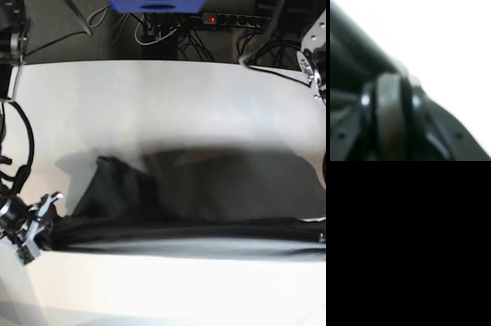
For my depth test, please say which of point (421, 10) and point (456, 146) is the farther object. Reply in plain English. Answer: My answer is point (421, 10).
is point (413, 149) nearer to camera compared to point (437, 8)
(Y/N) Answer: Y
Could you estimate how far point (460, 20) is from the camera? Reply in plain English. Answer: Approximately 36.0 cm.
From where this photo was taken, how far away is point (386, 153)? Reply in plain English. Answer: Roughly 9.3 cm from the viewpoint.
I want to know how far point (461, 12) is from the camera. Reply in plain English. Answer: 36.6 cm from the camera.
